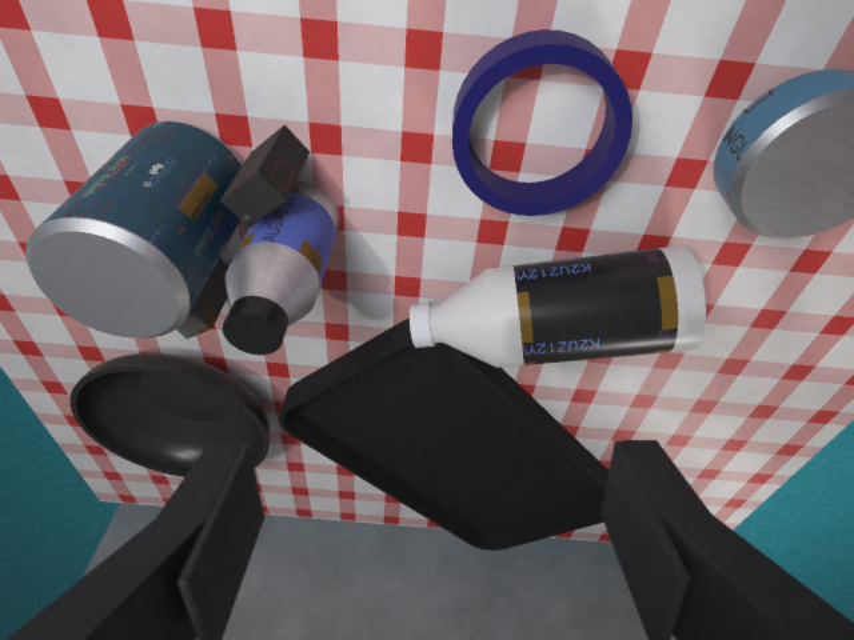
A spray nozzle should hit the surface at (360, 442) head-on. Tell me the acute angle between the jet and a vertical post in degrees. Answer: 0 deg
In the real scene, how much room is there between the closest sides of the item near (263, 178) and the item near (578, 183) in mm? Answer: 86 mm
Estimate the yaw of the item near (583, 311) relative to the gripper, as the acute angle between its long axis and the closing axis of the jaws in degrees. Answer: 10 deg
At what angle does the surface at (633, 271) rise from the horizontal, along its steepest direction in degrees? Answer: 79 deg
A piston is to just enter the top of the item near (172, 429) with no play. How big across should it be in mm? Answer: 155 mm
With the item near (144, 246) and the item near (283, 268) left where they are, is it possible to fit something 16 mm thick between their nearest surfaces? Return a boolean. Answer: False
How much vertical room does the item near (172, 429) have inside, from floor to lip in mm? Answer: 39 mm
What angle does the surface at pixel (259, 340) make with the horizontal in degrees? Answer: 0 deg
